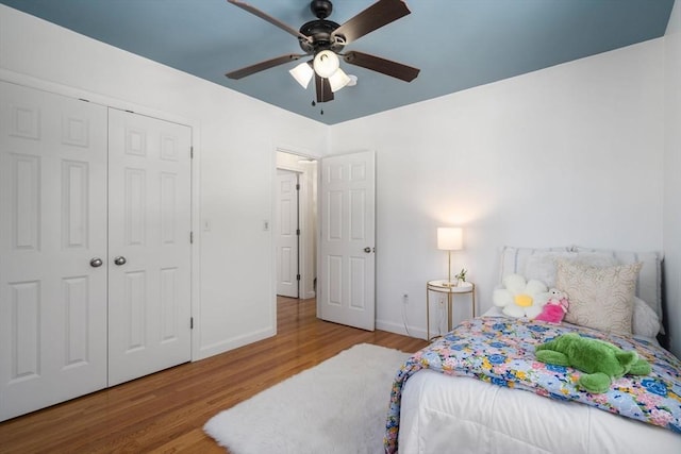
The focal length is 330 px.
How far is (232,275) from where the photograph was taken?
3359 millimetres

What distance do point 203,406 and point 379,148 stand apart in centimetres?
314

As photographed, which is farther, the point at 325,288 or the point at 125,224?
the point at 325,288

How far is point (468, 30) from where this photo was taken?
228cm

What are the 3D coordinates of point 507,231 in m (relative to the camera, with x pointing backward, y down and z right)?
(-3.09, 0.04, 1.56)

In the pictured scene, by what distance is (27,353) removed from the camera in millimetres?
2154

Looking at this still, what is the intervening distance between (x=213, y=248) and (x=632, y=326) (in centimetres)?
327

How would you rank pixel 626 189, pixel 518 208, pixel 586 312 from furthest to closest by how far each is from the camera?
pixel 518 208
pixel 626 189
pixel 586 312

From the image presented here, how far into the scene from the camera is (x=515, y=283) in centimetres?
252

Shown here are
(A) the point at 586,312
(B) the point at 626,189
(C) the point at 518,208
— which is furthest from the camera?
(C) the point at 518,208

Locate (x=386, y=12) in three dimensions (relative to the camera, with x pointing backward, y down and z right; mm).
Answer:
(-1568, -1020, 220)

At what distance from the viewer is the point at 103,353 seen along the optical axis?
2480 millimetres

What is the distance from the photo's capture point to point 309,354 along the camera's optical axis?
318 centimetres

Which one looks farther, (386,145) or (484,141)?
(386,145)

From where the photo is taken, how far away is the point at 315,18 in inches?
85.0

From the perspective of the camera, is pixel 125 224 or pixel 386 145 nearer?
pixel 125 224

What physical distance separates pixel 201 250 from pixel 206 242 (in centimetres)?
9

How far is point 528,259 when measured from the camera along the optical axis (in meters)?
2.73

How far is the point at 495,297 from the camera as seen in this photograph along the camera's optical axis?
2.56 metres

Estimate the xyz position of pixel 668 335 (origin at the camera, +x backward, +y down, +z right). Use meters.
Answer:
(-2.22, 0.73, 2.20)

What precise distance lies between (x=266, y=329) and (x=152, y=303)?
1.26m

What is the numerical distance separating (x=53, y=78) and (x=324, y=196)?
279 cm

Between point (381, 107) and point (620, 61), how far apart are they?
6.95ft
